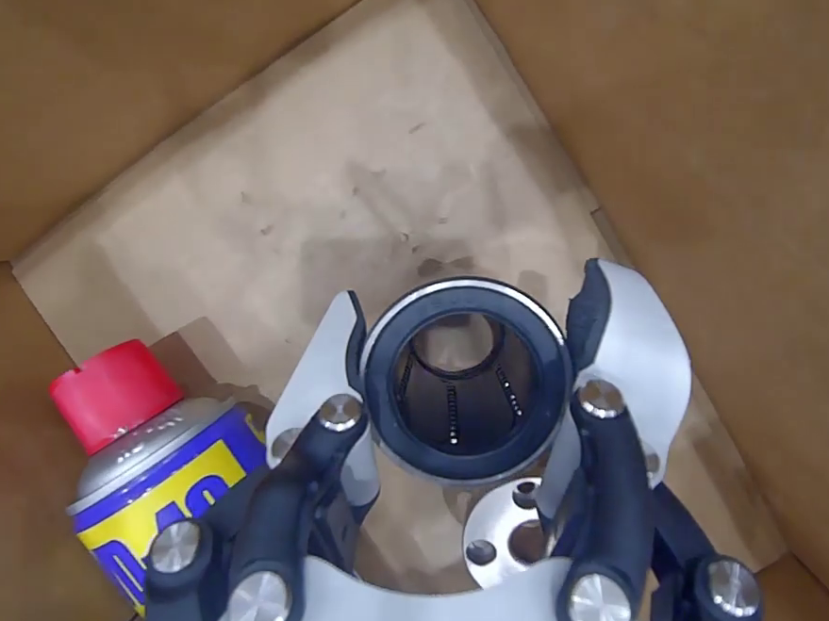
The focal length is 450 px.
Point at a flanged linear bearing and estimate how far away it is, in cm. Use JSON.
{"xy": [469, 450], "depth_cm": 10.5}
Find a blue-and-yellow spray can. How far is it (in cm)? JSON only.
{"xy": [161, 469], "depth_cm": 12.9}
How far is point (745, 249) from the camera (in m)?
0.096
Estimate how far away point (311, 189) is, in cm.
17.2
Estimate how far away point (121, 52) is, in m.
0.117
